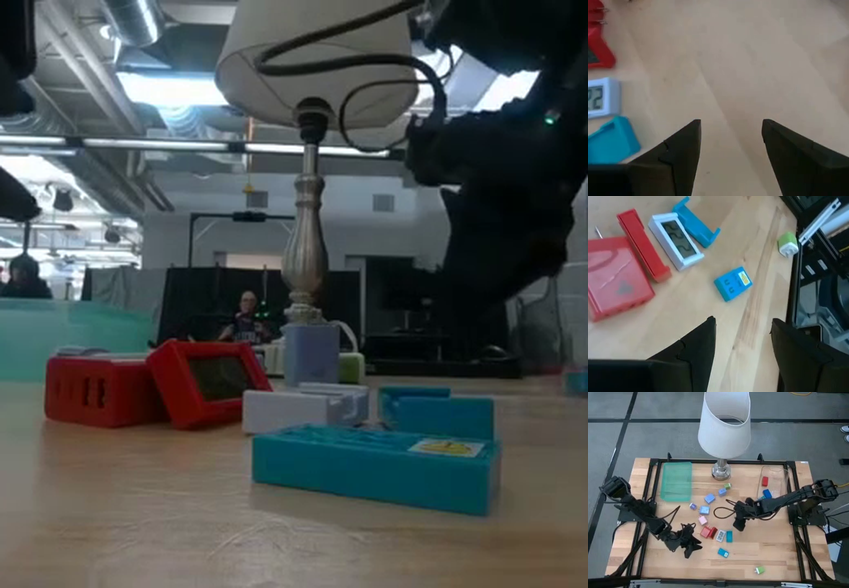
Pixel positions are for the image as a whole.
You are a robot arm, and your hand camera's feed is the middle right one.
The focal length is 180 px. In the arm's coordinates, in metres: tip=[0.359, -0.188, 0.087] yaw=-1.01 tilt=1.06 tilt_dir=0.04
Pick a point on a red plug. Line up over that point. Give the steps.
Red plug: pixel (606, 283)
Where the gripper would land: (672, 349)
Gap right in the picture ≈ -0.070 m
Gap up in the picture ≈ 0.031 m
Picture right, in the arm's axes = (cos(yaw), sin(yaw)) = (cos(-1.01), sin(-1.01)) = (0.532, -0.847)
Picture up, in the arm's axes = (-sin(yaw), cos(yaw)) = (0.847, 0.532)
Move = gap right × picture right + gap up × picture up = -0.070 × (0.532, -0.847) + 0.031 × (0.847, 0.532) = (-0.011, 0.076) m
Goal = tip + move = (0.359, -0.188) + (-0.011, 0.076) = (0.348, -0.112) m
Distance to move = √((-0.011)² + 0.076²) = 0.077 m
Lined up to begin with (within 0.02 m)? 0.077 ≥ 0.02, so no
